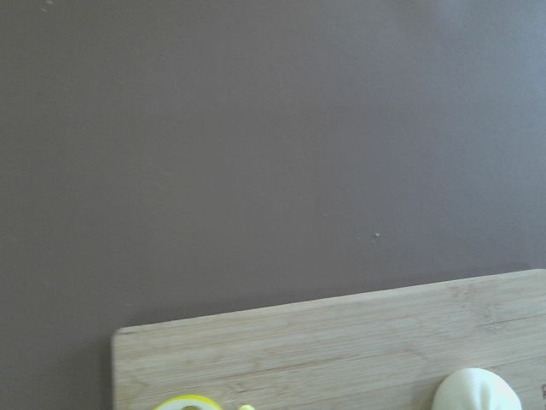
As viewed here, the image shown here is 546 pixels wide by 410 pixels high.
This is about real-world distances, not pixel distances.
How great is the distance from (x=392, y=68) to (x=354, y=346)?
22.4cm

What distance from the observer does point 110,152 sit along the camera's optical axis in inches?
10.82

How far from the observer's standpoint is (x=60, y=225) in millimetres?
262

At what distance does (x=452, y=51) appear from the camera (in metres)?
0.35

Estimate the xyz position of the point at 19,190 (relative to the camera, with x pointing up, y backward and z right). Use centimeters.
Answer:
(1.1, -25.9, -16.7)

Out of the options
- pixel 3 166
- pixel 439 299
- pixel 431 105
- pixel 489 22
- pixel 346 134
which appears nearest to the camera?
pixel 3 166

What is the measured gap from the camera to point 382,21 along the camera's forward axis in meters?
0.34

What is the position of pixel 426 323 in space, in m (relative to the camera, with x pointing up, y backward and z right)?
(-0.084, -0.288, 0.111)

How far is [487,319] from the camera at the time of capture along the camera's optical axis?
299mm

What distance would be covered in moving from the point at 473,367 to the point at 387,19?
0.940 ft

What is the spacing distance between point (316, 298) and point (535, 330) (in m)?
0.17

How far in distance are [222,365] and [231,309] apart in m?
0.04

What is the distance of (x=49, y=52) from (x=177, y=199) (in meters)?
0.14

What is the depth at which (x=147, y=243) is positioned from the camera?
271 mm

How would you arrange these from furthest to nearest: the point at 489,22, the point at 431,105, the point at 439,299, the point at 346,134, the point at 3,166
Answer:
the point at 489,22 > the point at 431,105 > the point at 346,134 > the point at 439,299 > the point at 3,166

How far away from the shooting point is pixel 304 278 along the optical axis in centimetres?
29.1

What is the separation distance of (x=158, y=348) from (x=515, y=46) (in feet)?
1.30

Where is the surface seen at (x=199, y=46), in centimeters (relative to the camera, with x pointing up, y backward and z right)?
(12.1, -30.0, -5.6)

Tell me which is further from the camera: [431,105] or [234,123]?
[431,105]

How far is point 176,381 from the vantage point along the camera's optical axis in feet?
0.81

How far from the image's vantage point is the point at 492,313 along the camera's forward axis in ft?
0.98

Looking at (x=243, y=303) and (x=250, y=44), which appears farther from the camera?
(x=250, y=44)

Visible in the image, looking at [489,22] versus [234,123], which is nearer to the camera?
[234,123]
